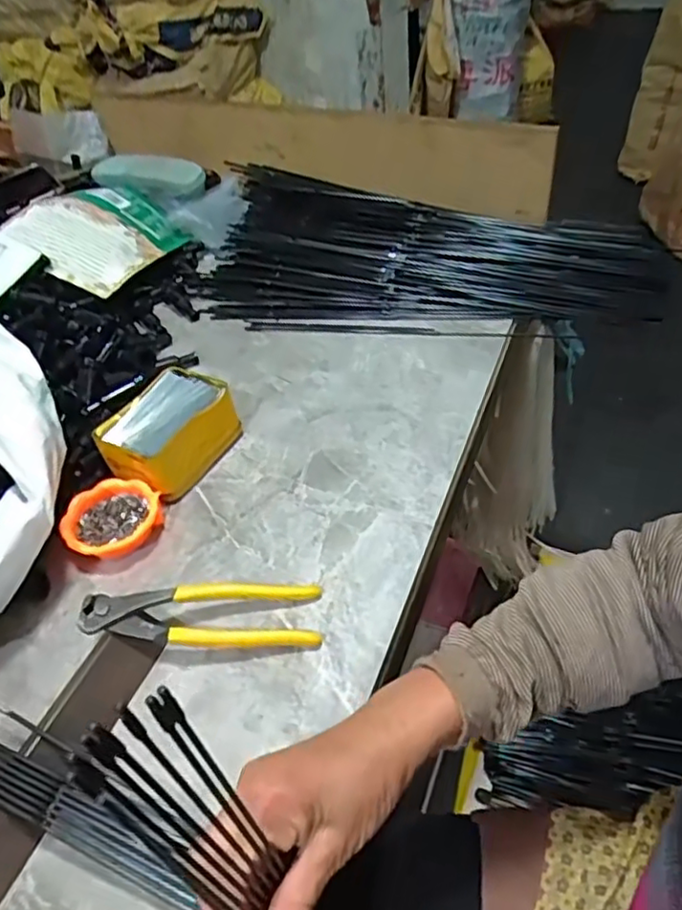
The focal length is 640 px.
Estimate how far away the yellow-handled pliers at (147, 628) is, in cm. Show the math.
Edge pixels: (84, 632), (319, 632)
Actual span parallel to the image plane ≈ 16.8 cm
Span in pixels = 319 − 84 = 235 px
Distance = focal length × actual span / span in pixels = 640 × 16.8 / 235 = 45.8 cm
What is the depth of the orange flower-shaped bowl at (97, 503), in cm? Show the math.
Edge pixels: (60, 519), (164, 518)
Actual span parallel to the image plane ≈ 8.7 cm
Span in pixels = √((164 − 60)² + (519 − 518)²) = 104 px
Distance = focal length × actual span / span in pixels = 640 × 8.7 / 104 = 53.5 cm
